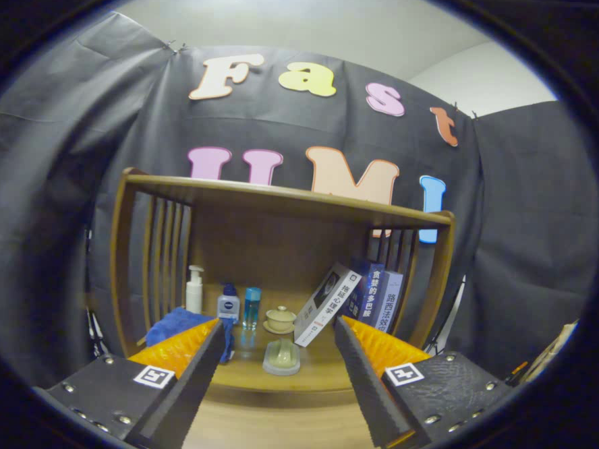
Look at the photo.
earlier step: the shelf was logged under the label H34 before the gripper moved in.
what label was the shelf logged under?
it was logged under H34.

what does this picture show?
a two-jawed gripper faces a wooden shelf holding bottles, books, a blue cloth and a lidded cup, with big colourful letters on the dark backdrop behind it.

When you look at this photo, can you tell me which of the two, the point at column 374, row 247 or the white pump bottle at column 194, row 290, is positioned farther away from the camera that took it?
the point at column 374, row 247

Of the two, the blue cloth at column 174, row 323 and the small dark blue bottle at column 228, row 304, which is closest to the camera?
the blue cloth

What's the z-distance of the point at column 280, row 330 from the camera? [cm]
about 51.6 cm

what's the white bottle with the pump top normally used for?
it's normally used for dispensing a liquid like soap or lotion.

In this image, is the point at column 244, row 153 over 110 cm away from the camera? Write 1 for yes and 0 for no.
0

